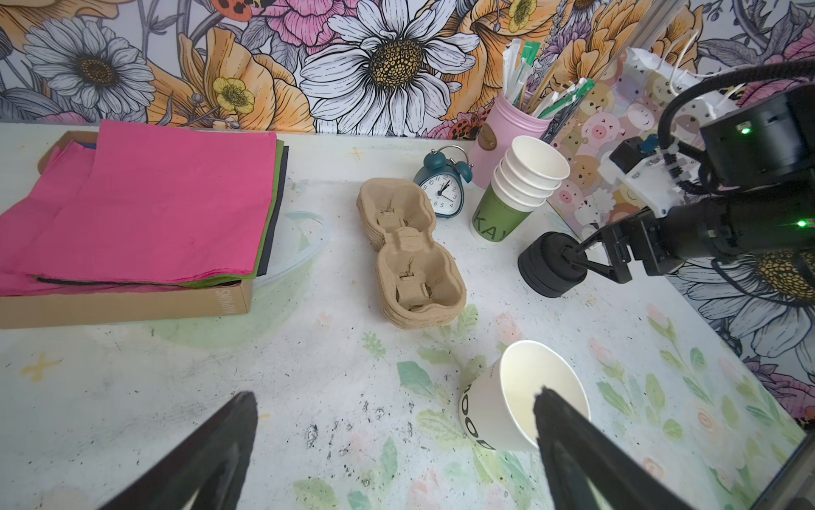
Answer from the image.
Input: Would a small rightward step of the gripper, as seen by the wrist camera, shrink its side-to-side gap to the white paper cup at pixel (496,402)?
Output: Yes.
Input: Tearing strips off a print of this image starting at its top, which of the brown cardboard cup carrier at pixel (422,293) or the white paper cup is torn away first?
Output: The brown cardboard cup carrier.
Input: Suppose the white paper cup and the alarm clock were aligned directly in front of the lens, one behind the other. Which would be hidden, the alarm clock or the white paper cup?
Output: The alarm clock.
